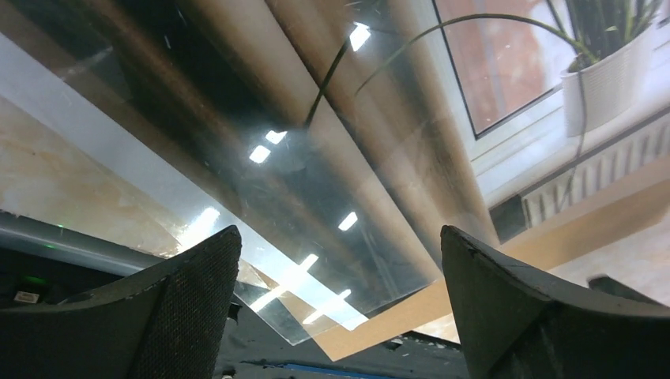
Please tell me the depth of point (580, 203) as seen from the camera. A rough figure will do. 23 cm
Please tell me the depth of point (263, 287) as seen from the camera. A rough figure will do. 20 cm
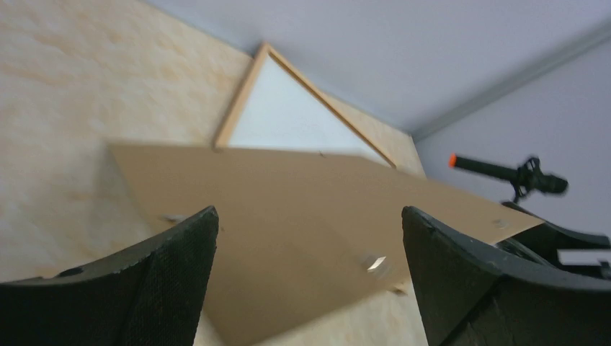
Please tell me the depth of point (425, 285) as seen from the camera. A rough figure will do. 12 cm
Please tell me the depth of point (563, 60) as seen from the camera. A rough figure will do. 81 cm
